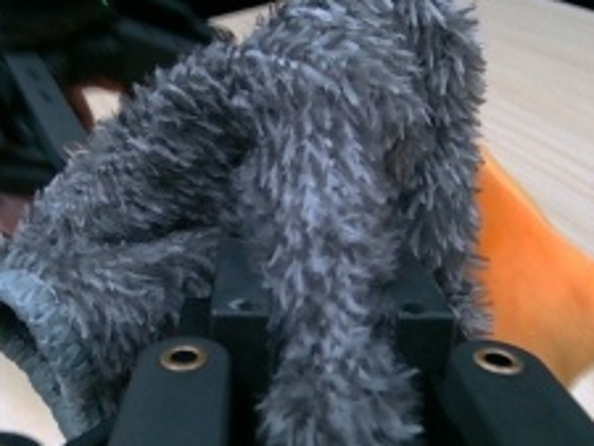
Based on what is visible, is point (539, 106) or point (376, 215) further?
point (539, 106)

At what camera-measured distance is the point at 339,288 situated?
0.247 ft

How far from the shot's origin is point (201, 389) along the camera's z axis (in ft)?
0.205

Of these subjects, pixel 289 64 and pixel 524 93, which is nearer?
pixel 289 64

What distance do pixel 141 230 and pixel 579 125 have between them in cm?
37.4

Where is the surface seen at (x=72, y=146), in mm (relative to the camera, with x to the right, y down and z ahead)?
(-57, -19, 141)

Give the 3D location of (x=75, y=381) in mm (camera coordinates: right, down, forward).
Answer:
(-33, 23, 82)

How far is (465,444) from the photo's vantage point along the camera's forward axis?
0.211 feet

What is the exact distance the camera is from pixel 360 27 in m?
0.087

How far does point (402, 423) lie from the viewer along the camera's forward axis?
0.235ft

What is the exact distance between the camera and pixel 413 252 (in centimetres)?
9.2

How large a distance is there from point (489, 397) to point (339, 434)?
0.018 metres

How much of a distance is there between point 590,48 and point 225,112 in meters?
0.489

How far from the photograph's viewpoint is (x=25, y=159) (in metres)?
0.140

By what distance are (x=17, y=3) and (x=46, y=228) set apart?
118 mm

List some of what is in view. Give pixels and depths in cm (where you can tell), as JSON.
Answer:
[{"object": "grey fuzzy sock", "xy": [312, 157], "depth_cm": 8.0}, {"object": "orange plush toy", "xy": [542, 275]}]

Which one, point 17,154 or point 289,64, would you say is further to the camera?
point 17,154

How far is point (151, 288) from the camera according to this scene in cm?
8.5
